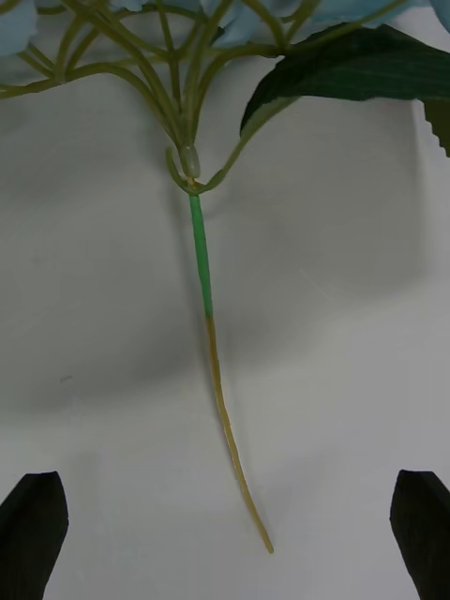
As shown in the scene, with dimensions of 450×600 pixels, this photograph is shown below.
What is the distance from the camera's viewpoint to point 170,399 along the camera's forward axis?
137mm

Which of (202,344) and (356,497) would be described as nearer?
(202,344)

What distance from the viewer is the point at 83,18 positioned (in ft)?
0.323

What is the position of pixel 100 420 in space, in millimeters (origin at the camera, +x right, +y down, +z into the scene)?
(-43, 43, 133)

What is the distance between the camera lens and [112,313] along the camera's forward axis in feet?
0.406

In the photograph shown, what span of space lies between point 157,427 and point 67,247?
0.240ft

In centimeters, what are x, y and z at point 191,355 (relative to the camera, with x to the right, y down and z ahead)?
(-1.0, 2.0, 13.4)

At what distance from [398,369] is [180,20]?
0.150 m

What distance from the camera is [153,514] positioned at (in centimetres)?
15.0

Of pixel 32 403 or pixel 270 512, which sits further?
pixel 270 512

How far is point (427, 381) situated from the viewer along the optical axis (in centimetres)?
16.2

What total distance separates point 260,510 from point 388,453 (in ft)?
0.211

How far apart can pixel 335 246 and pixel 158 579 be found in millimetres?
161

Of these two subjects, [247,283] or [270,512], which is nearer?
[247,283]

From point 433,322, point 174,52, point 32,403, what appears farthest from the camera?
point 433,322

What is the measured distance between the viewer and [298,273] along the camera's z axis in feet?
0.440

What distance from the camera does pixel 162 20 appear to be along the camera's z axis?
103 millimetres

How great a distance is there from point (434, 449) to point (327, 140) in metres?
0.151

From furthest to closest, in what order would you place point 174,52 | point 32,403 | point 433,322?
1. point 433,322
2. point 32,403
3. point 174,52

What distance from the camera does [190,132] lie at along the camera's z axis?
11.1 cm

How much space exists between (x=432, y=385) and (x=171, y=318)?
0.398 feet

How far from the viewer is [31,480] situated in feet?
0.285

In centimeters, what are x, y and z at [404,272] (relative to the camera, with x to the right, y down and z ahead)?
(7.2, -1.1, 14.4)
